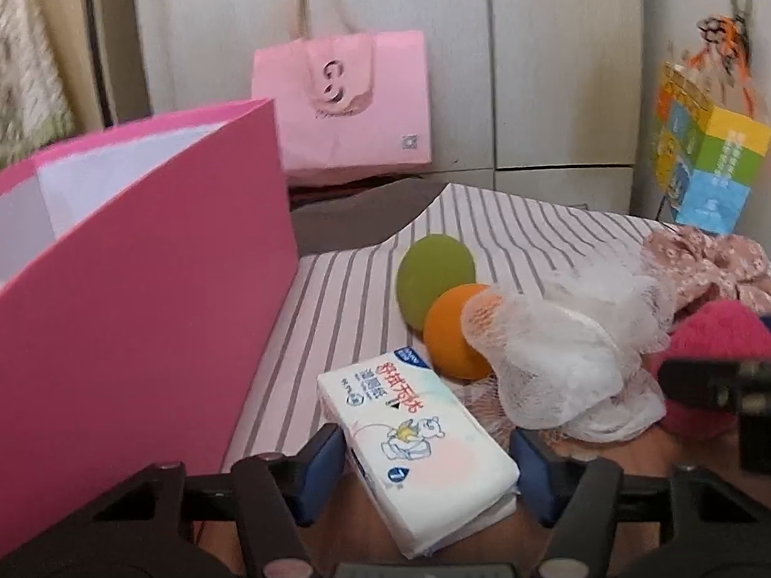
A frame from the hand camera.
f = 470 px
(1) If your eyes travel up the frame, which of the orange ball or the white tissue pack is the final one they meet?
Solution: The orange ball
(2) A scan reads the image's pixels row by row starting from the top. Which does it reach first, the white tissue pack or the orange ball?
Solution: The orange ball
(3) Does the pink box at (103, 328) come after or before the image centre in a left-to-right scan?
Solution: Before
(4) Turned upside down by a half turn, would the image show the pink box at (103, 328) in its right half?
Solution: Yes
